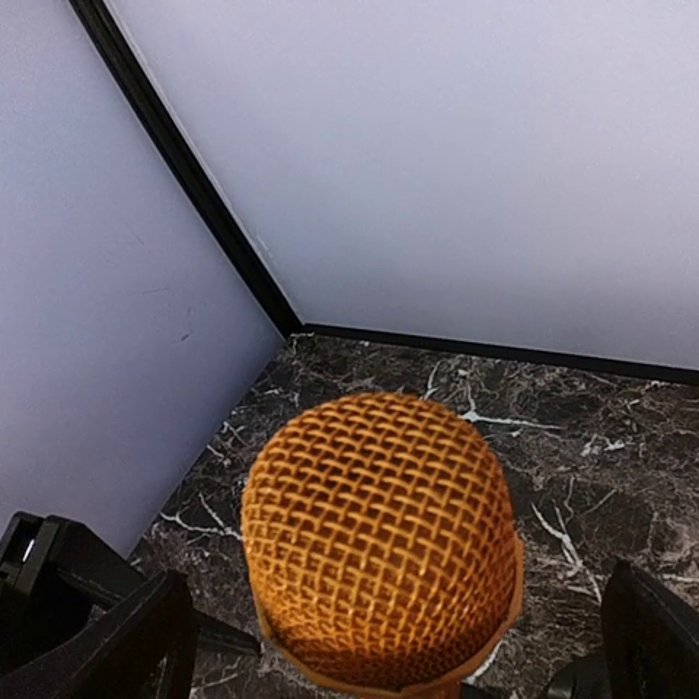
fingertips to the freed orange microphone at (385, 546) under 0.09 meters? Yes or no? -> Yes
